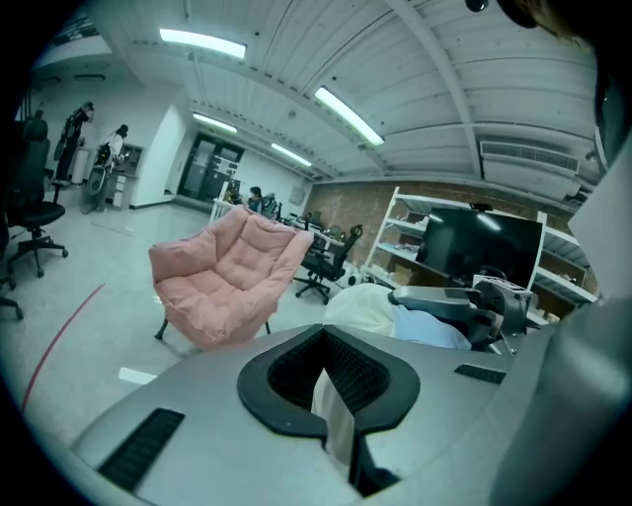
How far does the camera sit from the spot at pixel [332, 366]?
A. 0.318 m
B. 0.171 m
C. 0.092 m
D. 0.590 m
C

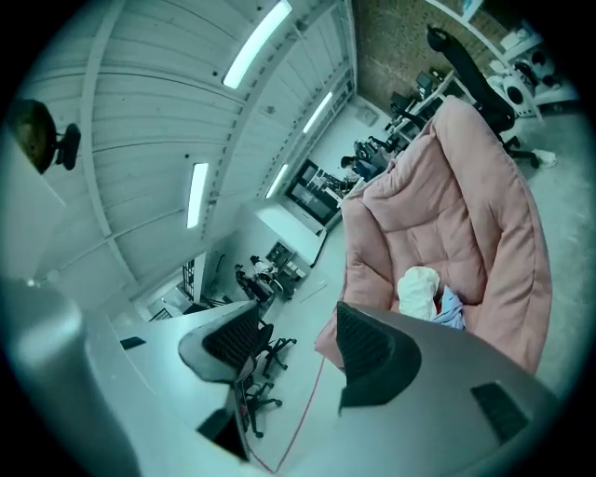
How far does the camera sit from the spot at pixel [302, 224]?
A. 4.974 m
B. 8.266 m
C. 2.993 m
A

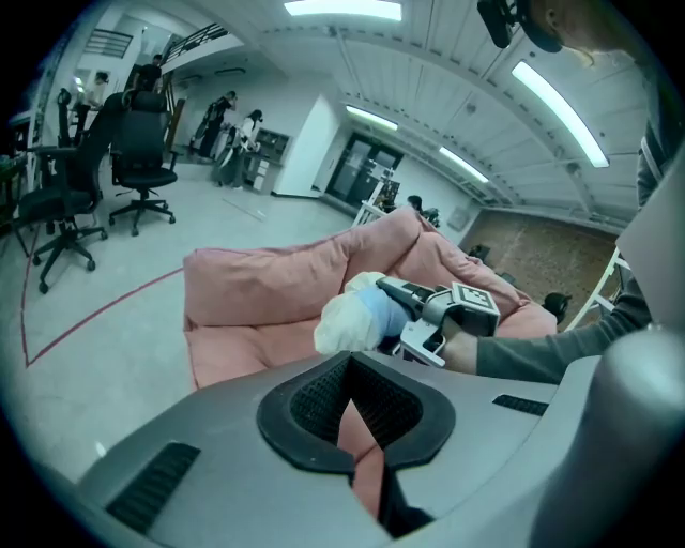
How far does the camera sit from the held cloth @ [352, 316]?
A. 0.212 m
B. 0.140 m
A

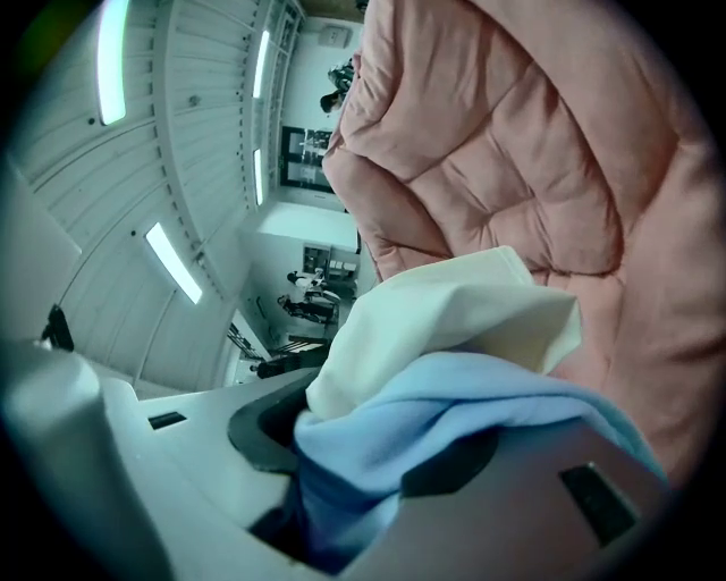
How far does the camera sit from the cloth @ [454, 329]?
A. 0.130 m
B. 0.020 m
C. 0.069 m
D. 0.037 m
C

